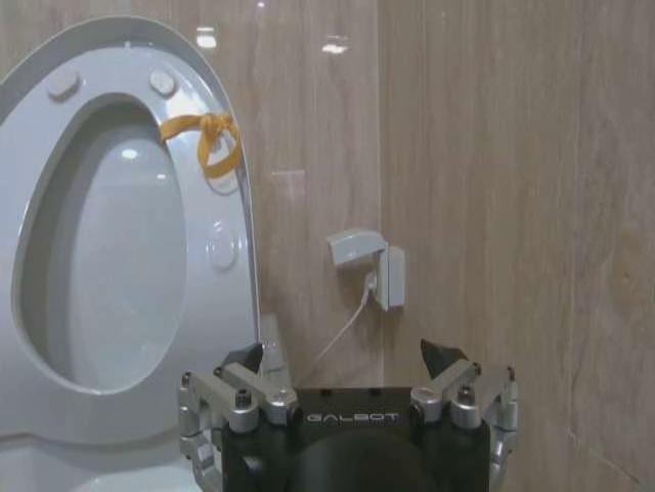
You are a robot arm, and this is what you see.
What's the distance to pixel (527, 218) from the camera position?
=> 353 mm
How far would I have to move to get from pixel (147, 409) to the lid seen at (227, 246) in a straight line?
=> 181 mm
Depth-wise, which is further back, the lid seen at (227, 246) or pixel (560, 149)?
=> the lid seen at (227, 246)
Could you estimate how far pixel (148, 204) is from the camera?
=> 482 mm
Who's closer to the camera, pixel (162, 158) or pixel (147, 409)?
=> pixel (147, 409)
